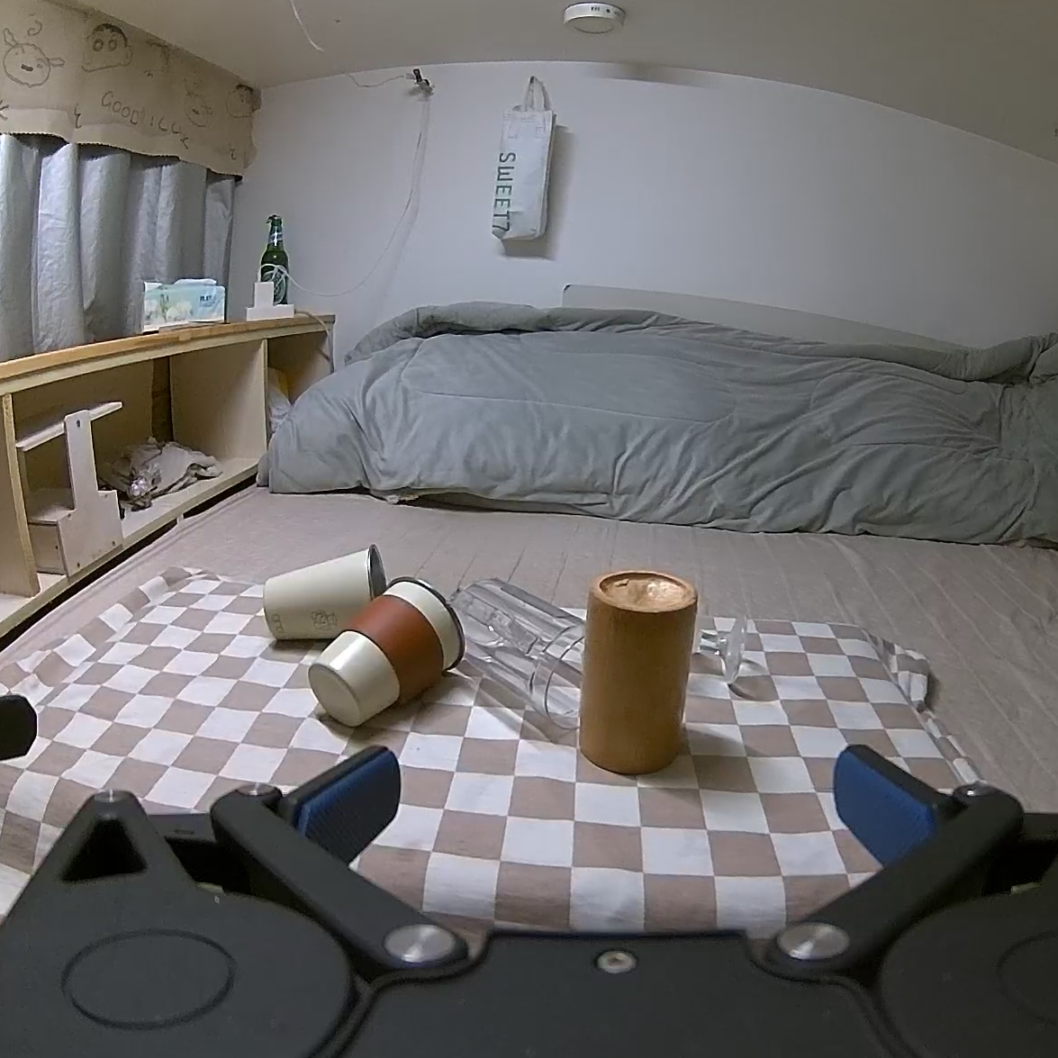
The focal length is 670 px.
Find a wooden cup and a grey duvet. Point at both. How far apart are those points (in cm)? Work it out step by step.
Wooden cup: at (640, 611), depth ≈ 40.1 cm
Grey duvet: at (605, 412), depth ≈ 120.7 cm
Offset across the image ≈ 33.8 cm
Depth offset = 120.7 − 40.1 = 80.6 cm
Total distance = √(offset across the image² + depth offset²) = √(33.8² + 80.6²) = 87.4 cm
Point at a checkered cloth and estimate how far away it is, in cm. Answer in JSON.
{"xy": [175, 700], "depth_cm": 44.0}
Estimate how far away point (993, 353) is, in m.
1.44
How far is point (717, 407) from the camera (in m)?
1.25
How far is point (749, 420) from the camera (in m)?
1.25
